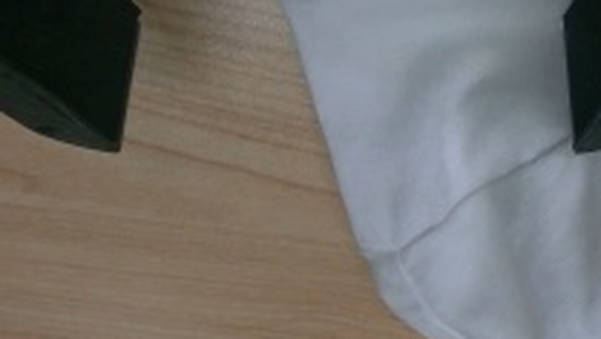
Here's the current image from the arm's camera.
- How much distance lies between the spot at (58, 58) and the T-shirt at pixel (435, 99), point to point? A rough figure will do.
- Approximately 6 centimeters.
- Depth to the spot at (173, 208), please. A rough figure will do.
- Estimated at 13 centimeters.
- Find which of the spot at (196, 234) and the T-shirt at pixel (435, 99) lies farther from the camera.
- That would be the spot at (196, 234).
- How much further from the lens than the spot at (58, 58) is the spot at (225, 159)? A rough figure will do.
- Around 4 centimeters, I think.
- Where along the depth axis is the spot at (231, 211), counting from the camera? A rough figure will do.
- Its depth is about 13 centimeters.
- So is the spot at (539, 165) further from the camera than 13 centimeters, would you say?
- no
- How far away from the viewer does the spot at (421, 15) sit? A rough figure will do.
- 10 centimeters, roughly.
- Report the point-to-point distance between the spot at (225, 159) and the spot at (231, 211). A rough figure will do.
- The distance is about 1 centimeter.
